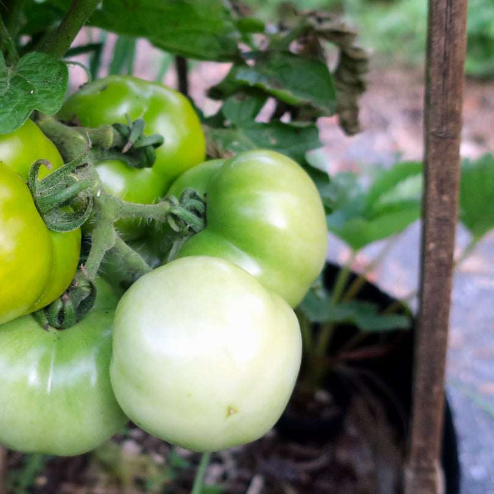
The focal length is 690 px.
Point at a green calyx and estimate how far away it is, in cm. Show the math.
Location: (61, 195)
Endpoints: (47, 160), (74, 229)
Apparent span = √((74 − 47)² + (229 − 160)²) = 74 px
True span ≈ 2.5 cm
Distance = focal length × true span ÷ apparent span = 690 × 2.5 ÷ 74 = 23.3 cm
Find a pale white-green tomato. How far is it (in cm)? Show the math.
Location: (203, 355)
Endpoints: (138, 279), (268, 430)
Apparent span = √((268 − 138)² + (430 − 279)²) = 199 px
True span ≈ 6.3 cm
Distance = focal length × true span ÷ apparent span = 690 × 6.3 ÷ 199 = 21.8 cm
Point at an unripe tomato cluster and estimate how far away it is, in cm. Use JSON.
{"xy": [130, 339], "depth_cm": 22.3}
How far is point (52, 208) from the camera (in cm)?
23.2
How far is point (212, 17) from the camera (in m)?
0.324
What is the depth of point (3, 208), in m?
0.215
